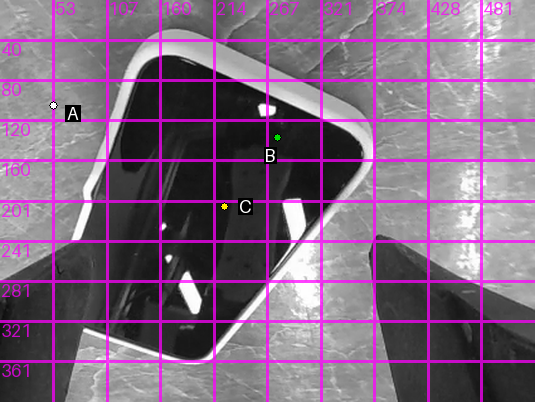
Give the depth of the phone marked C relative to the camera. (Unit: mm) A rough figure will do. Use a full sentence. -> The depth at the phone marked C is 164mm.
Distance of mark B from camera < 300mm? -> yes
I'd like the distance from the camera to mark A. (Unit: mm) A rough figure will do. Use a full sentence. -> The depth at mark A is 151mm.
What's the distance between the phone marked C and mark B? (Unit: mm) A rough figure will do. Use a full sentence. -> The vector from the phone marked C to mark B has a length of 33mm.
